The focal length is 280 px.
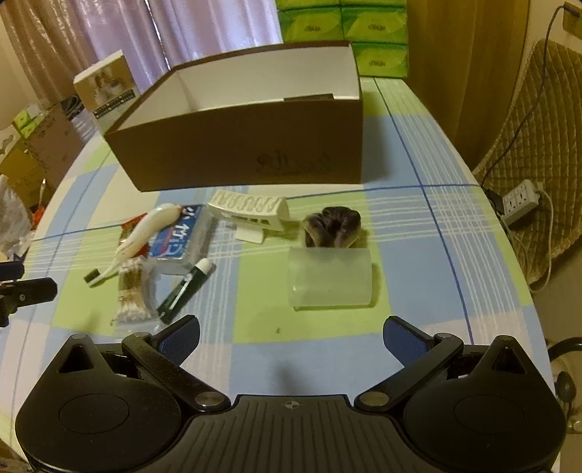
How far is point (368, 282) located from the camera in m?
0.241

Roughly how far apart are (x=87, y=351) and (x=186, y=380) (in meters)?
0.035

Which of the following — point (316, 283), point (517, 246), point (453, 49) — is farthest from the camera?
point (517, 246)

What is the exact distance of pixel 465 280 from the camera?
0.243 metres

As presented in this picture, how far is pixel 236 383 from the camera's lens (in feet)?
0.725

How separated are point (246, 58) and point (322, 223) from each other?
0.371 meters

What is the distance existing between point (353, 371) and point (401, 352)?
0.124 m

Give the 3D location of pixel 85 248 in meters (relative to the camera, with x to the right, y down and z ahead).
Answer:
(-0.327, 0.014, 0.359)

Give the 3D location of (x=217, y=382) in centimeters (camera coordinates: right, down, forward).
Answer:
(-6.7, 13.1, 22.3)

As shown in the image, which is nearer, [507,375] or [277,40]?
[507,375]

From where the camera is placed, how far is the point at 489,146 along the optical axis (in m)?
0.781

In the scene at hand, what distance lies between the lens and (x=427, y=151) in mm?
362

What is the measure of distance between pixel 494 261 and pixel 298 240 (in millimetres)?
223

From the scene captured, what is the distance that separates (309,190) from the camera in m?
0.346

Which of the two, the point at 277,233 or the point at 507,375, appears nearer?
the point at 507,375

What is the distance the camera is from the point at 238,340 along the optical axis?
0.246 metres

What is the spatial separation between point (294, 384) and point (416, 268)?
0.533 ft

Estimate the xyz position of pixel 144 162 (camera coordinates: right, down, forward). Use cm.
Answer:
(-20.5, -10.7, 34.9)

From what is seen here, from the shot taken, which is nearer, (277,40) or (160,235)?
(160,235)

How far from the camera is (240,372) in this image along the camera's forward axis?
22.7 cm

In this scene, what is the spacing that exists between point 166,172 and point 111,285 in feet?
0.568

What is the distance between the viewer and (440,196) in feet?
1.024

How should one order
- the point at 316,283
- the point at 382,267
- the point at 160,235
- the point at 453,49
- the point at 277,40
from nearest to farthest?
1. the point at 316,283
2. the point at 382,267
3. the point at 160,235
4. the point at 453,49
5. the point at 277,40
